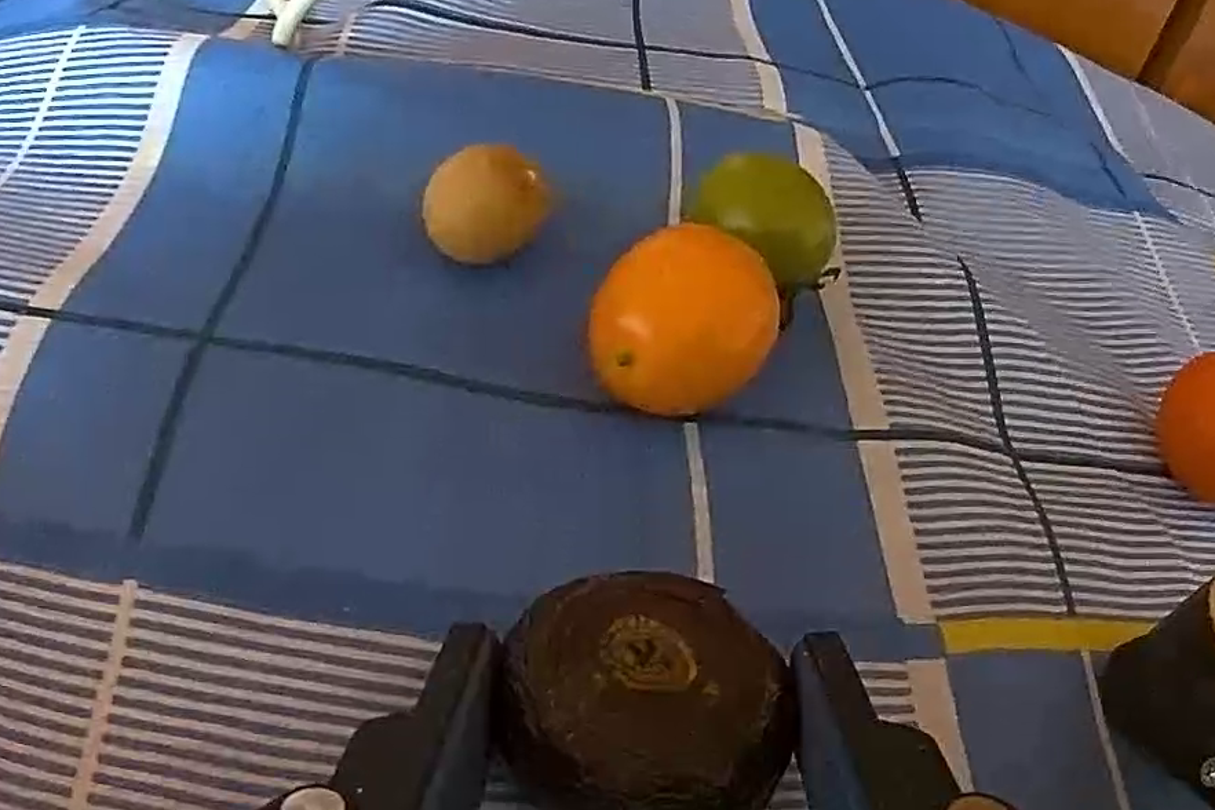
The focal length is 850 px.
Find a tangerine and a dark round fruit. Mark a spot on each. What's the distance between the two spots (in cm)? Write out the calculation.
Tangerine: at (683, 318), depth ~ 14.8 cm
Dark round fruit: at (645, 710), depth ~ 10.3 cm
Difference across the image ~ 5.5 cm
Depth difference = 14.8 - 10.3 = 4.5 cm
Total distance = sqrt(difference across the image**2 + depth difference**2) = sqrt(5.5**2 + 4.5**2) = 7.1 cm
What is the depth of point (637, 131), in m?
0.211
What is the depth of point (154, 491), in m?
0.124
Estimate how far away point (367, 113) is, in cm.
19.2
